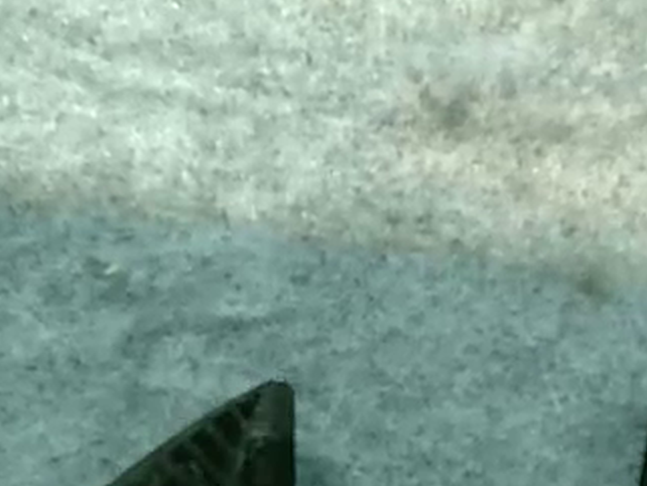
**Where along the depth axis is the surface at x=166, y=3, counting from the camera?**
145 mm

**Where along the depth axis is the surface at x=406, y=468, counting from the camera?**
130 mm

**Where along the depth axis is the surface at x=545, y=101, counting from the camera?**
134 mm

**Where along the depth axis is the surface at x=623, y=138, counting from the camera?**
132 mm

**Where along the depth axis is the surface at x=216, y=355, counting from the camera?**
136 mm

